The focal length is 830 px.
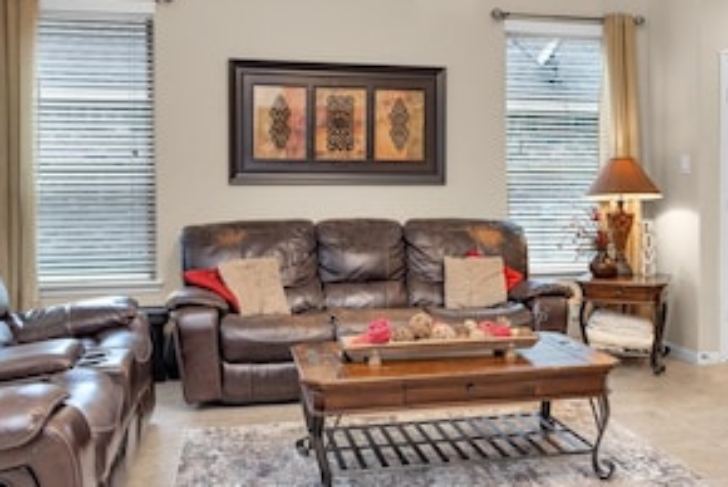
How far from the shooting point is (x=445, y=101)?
5.78 meters

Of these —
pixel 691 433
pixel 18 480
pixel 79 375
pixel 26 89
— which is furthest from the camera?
pixel 26 89

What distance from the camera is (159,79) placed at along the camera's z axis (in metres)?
5.54

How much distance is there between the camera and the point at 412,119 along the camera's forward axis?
18.9 feet

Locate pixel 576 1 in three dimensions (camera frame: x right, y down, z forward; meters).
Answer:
(1.55, -1.77, 5.88)

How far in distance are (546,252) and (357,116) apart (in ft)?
5.60

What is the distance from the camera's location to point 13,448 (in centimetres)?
224

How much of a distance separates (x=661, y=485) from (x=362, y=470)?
118cm

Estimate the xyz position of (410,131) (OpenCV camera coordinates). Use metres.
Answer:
(0.34, -0.78, 5.75)

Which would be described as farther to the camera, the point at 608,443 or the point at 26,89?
the point at 26,89

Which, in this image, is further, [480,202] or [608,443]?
[480,202]

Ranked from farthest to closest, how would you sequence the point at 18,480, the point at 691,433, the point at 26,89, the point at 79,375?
the point at 26,89 > the point at 691,433 > the point at 79,375 > the point at 18,480

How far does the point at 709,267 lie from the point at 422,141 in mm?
2111

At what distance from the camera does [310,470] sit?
3.47 meters

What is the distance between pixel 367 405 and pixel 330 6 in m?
3.44

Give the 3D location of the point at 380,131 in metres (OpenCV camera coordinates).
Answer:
(0.13, -0.77, 5.72)

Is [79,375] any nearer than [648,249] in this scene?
Yes

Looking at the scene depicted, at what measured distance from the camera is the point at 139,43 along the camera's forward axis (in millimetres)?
5596

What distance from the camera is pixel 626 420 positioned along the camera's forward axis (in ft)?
13.3

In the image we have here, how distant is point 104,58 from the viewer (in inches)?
219

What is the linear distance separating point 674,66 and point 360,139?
7.32 ft

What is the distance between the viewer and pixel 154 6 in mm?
5507

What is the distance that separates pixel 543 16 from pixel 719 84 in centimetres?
134
